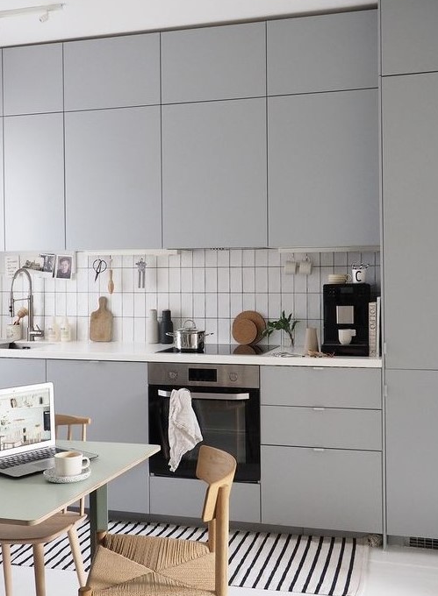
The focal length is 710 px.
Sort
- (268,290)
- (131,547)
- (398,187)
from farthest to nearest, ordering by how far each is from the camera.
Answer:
(268,290), (398,187), (131,547)

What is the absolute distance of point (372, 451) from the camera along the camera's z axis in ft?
11.2

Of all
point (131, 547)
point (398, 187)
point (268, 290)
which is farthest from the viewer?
point (268, 290)

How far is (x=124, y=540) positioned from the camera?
7.61 feet

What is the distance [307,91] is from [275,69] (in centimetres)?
21

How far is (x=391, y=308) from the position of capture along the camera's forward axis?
132 inches

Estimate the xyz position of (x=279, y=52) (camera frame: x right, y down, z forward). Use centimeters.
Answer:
(31, -127, 366)

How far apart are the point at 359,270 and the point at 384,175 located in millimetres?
602

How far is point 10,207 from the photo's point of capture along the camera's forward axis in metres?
4.14

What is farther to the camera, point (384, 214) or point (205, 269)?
point (205, 269)

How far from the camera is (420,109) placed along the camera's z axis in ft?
10.8

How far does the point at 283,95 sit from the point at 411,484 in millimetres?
2033

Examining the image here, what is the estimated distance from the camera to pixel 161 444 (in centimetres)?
376

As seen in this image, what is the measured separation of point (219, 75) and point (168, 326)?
1.46 metres

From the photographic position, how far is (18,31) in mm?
3859

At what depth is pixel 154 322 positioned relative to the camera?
4.25 m

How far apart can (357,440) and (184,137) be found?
182 cm

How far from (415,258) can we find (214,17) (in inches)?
64.0

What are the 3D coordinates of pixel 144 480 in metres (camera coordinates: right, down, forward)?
(-0.39, 0.97, 3.78)

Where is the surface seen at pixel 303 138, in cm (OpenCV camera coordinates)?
(43, -82, 364)

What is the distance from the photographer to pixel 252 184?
147 inches

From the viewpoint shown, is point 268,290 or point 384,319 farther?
point 268,290

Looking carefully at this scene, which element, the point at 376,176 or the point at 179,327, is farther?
the point at 179,327
